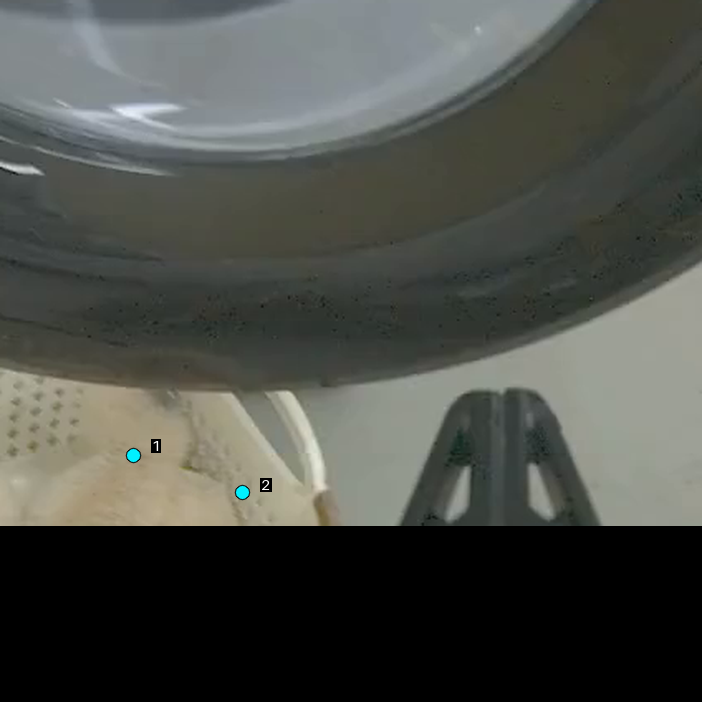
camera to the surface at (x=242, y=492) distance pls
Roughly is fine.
52cm
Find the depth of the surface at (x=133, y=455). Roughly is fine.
53cm
